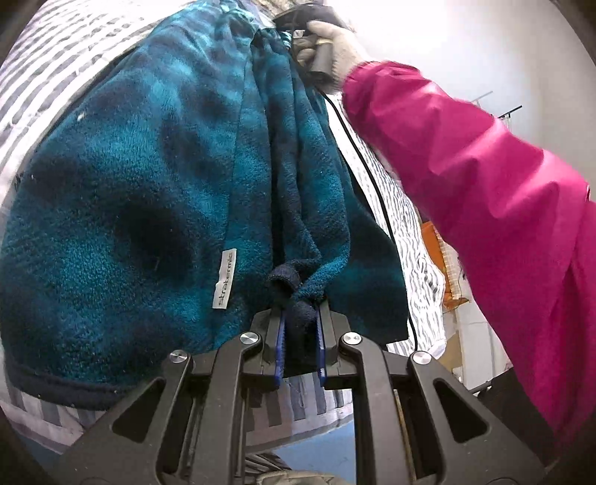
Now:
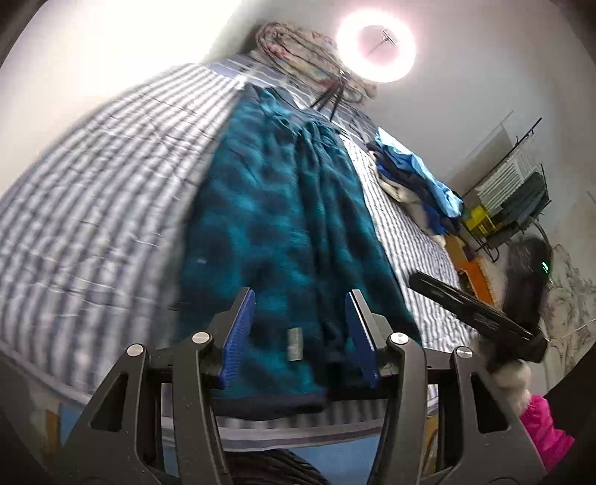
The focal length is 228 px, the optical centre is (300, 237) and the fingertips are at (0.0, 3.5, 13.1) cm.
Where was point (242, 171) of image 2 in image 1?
[183, 40]
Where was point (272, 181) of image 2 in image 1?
[221, 62]
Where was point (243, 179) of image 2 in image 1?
[183, 46]
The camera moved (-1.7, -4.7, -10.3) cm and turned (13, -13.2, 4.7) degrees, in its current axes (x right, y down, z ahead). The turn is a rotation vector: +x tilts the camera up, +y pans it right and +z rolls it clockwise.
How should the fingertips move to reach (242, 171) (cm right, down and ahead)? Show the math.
Same point in image 1: (183, 40)
Lens distortion: too large to triangulate
Depth ≈ 29.2 cm
Right of the camera ≈ -7.8 cm
Down from the camera ≈ -8.9 cm
From the fingertips = (right, down, depth) - fingertips = (-7.8, -8.9, 29.2) - (0.0, 3.5, 13.1) = (-7.8, -12.4, 16.1) cm
Would the fingertips close on that exact spot? no
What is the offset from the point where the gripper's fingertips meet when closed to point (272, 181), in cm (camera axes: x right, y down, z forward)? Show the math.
Same point in image 1: (221, 62)
Lens distortion: too large to triangulate
Depth ≈ 31.9 cm
Right of the camera = (x - centre x) × depth / focal length = (272 - 300) × 31.9 / 228 = -3.9 cm
Down from the camera = (y - centre y) × depth / focal length = (181 - 237) × 31.9 / 228 = -7.8 cm
From the fingertips = (right, down, depth) - fingertips = (-3.9, -7.8, 31.9) - (0.0, 3.5, 13.1) = (-3.9, -11.3, 18.8) cm
Would the fingertips close on that exact spot? no
